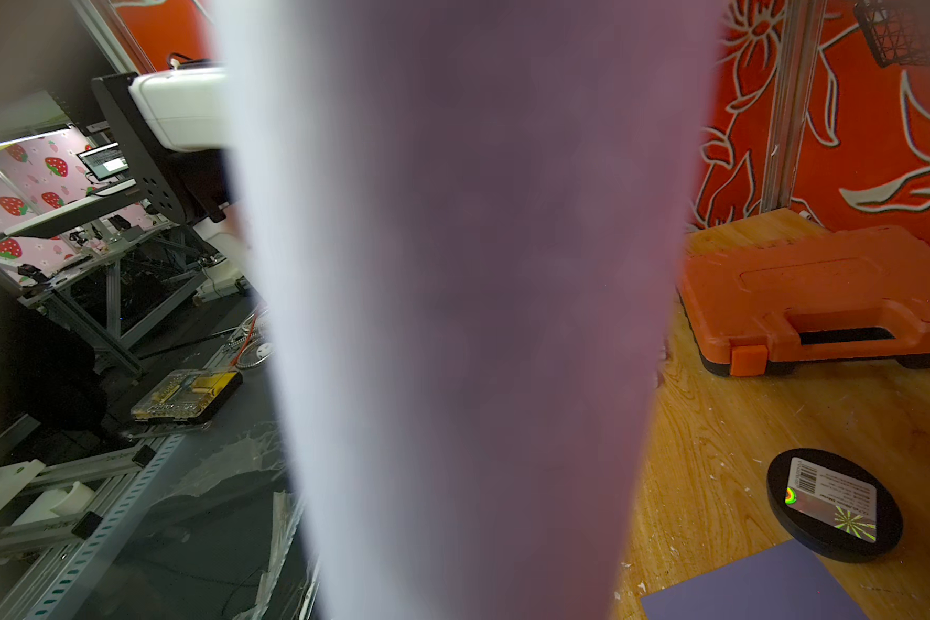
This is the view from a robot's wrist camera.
The gripper's remaining advance to be level with the black disc is 13 cm.
In the end effector's frame, the black disc's up/down displacement from the approach line is 19 cm down.
The side of the gripper that the black disc is on is the right.
